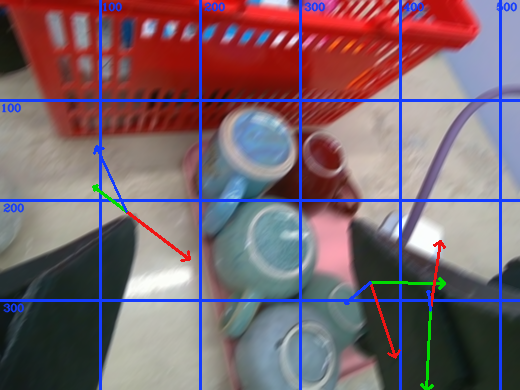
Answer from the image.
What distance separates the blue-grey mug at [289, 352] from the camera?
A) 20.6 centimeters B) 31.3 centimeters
B
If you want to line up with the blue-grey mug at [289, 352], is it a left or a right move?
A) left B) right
B
